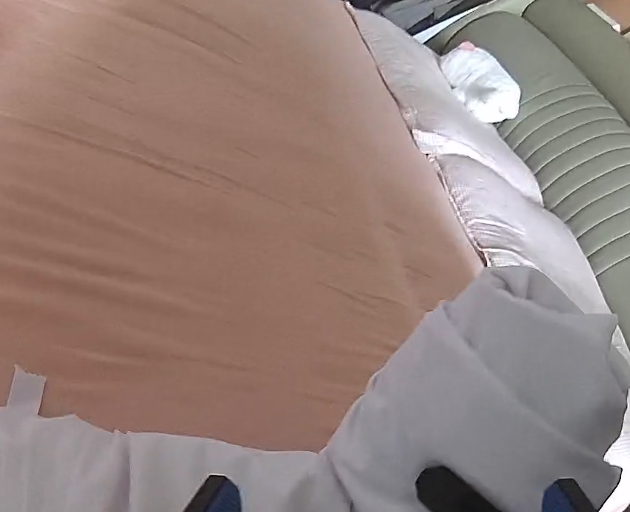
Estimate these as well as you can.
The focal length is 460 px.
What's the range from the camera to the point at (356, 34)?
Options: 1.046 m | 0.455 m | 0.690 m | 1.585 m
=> 1.046 m
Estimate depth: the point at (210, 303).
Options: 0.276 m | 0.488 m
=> 0.276 m
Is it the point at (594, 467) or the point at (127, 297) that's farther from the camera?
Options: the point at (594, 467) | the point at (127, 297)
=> the point at (127, 297)
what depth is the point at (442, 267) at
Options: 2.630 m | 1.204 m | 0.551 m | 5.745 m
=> 0.551 m
